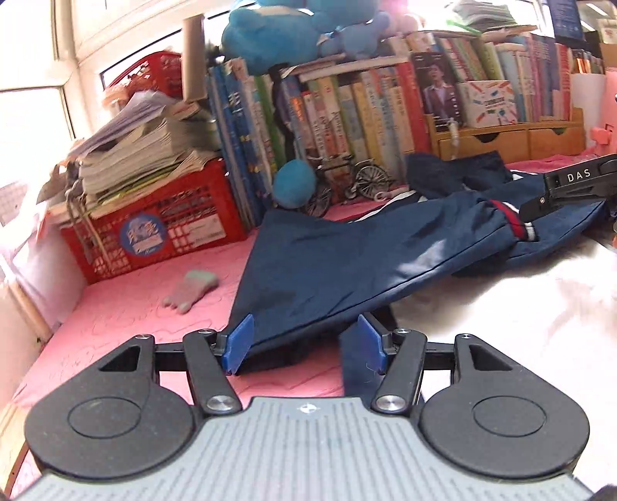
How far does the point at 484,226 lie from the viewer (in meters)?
0.219

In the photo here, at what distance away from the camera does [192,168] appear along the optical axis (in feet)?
1.117

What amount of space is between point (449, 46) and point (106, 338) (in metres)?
0.768

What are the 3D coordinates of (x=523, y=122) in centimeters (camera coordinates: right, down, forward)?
(45.2, -26.6, 43.3)

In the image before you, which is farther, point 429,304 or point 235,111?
point 235,111

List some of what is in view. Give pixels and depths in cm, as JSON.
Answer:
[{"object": "pink bedspread", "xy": [127, 308], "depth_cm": 34.7}]

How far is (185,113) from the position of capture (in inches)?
14.92

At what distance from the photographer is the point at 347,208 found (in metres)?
0.458

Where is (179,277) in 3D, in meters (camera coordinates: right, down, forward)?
(-0.188, 0.041, 0.390)

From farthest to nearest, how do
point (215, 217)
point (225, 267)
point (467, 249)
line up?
point (215, 217), point (225, 267), point (467, 249)

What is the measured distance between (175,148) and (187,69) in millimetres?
136

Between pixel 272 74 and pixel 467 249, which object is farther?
pixel 272 74

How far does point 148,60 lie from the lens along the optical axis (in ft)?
1.115

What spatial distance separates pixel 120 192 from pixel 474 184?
53.1 centimetres

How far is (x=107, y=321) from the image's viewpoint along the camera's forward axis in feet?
1.079

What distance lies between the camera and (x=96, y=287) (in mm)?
443

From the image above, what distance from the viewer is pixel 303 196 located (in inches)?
16.95

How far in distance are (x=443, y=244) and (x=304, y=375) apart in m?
0.142
